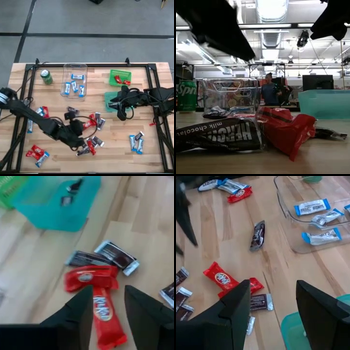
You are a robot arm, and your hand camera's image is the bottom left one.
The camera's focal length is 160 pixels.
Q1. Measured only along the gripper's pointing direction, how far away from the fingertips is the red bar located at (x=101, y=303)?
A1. Around 3.0 in forward.

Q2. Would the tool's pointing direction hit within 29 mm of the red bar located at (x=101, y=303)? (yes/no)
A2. No.

